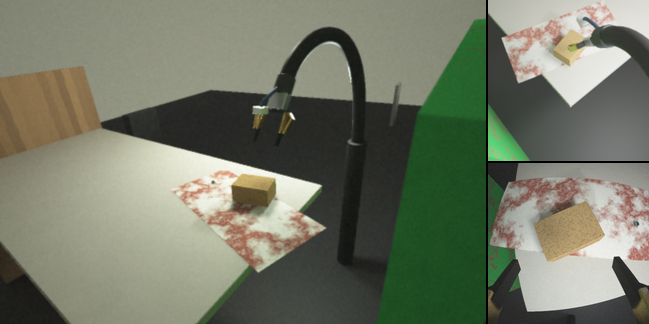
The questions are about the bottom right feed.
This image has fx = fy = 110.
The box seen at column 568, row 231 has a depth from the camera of 0.23 m.
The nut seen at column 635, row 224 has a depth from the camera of 0.28 m.
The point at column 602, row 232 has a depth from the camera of 0.22 m.
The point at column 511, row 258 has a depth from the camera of 0.79 m.
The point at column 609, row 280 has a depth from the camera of 0.27 m.
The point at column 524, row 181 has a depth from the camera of 0.34 m.
